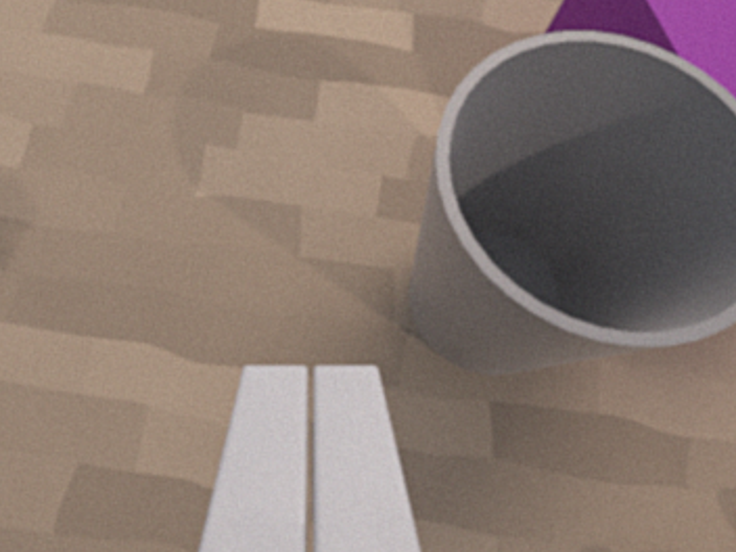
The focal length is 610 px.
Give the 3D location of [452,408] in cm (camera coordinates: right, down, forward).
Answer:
(2.9, 4.6, 21.4)

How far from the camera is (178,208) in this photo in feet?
0.74

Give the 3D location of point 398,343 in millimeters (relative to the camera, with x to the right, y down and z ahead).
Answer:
(10, 25, 219)

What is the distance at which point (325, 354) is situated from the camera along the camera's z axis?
0.21 metres

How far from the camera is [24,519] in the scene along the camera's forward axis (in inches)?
7.12

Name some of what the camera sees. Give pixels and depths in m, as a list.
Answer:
- block (732, 28): 0.195 m
- cup (592, 208): 0.206 m

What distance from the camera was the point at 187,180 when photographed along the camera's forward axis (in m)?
0.23

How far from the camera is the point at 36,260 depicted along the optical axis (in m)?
0.21

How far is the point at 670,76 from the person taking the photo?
0.16 metres

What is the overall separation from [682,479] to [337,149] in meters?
0.17

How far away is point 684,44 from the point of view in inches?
7.48

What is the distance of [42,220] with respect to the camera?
21.6 centimetres
